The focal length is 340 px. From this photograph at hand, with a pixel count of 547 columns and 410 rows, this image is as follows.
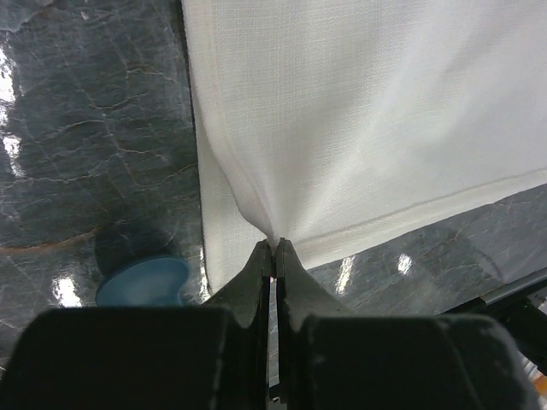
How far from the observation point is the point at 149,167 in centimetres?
13.6

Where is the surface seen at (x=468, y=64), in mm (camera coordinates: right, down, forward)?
(108, -81, 188)

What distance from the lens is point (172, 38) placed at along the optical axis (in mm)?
116

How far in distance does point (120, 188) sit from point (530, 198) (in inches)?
14.36

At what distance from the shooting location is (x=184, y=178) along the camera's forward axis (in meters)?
0.146

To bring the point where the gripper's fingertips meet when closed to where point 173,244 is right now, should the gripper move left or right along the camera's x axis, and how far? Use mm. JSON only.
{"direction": "left", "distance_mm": 49}

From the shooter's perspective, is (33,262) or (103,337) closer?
(103,337)

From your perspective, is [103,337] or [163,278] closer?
[103,337]

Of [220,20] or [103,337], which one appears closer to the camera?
[103,337]

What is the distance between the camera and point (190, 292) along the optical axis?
0.181 meters

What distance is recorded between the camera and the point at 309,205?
0.612 feet

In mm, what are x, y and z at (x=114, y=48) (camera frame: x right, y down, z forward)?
(-54, -52, 110)

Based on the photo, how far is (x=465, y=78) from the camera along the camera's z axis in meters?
0.193

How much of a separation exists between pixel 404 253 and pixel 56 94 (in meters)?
0.246

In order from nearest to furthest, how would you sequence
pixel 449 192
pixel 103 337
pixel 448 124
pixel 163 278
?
pixel 103 337 < pixel 163 278 < pixel 448 124 < pixel 449 192

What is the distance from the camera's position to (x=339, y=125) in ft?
0.552

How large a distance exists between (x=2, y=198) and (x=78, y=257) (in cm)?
3.7

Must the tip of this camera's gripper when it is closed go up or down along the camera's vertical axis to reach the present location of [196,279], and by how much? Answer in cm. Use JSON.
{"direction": "down", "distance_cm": 2.1}

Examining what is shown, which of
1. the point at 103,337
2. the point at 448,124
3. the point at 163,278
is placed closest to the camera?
the point at 103,337

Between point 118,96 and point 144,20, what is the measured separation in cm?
2.7

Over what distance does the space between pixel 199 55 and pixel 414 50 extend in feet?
0.353

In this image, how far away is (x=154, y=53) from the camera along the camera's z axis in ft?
0.380

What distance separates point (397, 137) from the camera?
0.193 metres

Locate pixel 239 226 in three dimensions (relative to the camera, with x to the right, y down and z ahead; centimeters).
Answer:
(-2.0, 1.0, 17.3)

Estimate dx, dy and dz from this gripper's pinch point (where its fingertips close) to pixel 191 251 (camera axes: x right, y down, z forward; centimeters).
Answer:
(-4.2, 0.4, 1.9)

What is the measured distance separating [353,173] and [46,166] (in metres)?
0.144

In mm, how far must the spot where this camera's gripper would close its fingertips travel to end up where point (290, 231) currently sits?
44
